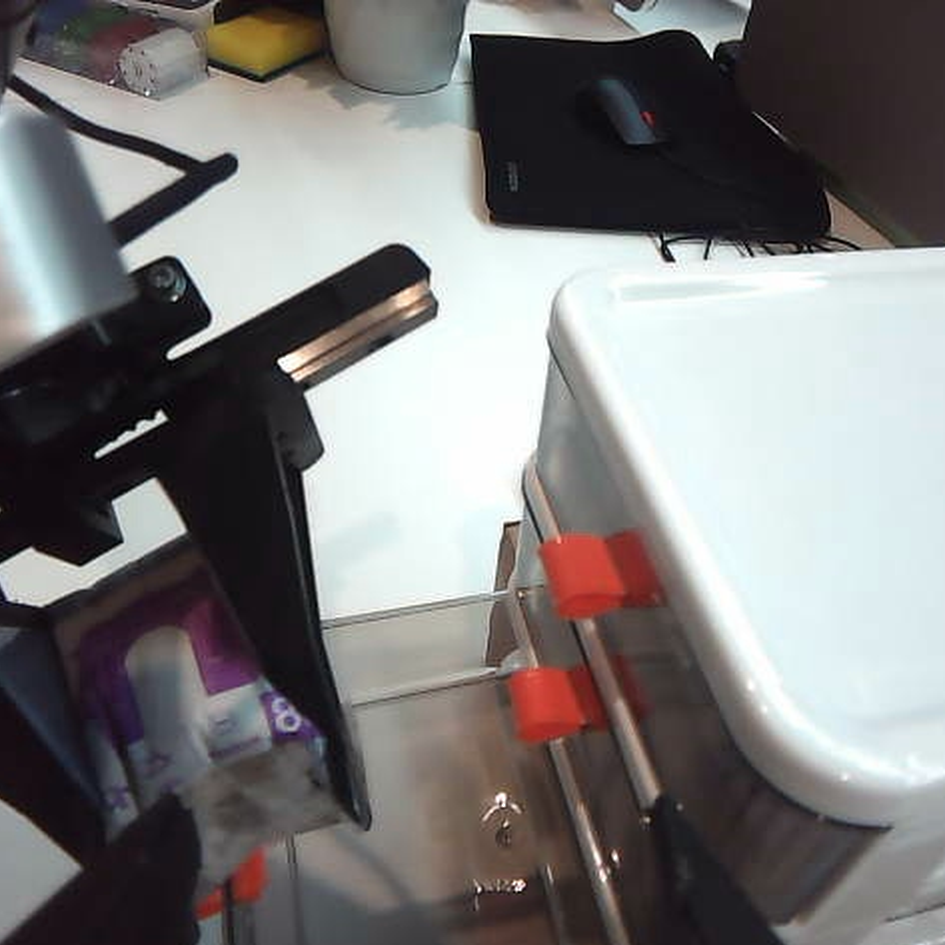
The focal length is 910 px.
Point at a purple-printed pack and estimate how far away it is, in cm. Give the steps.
Position in the image: (182, 714)
Opposite edges: (107, 579), (251, 851)
Size in the image = sqrt((251 - 107)^2 + (851 - 579)^2) = 308 px
True size ≈ 5.9 cm
Depth = focal length * true size / size in the image = 910 * 5.9 / 308 = 17.4 cm
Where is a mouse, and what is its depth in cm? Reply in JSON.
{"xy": [626, 108], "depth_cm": 80.1}
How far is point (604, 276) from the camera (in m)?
0.207
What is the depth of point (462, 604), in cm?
29.4
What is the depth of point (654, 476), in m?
0.168
